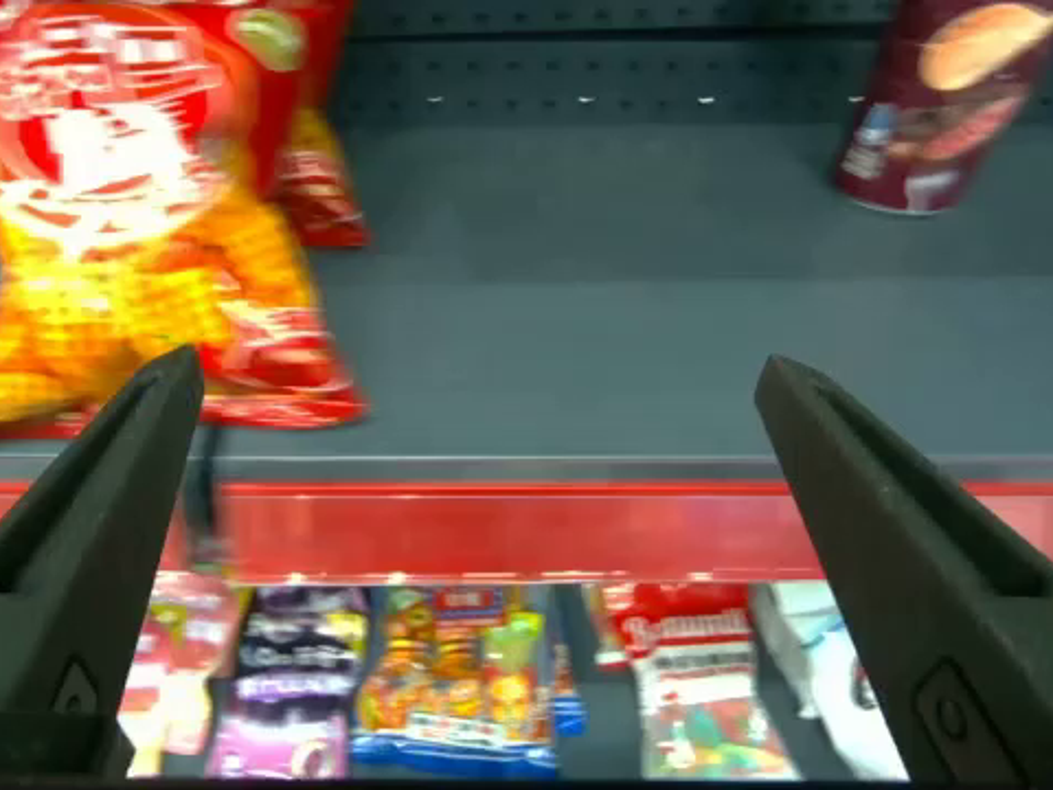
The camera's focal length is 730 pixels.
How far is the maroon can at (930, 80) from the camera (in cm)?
30.3
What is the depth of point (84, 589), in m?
0.083
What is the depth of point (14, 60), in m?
0.222
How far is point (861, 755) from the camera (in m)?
0.458
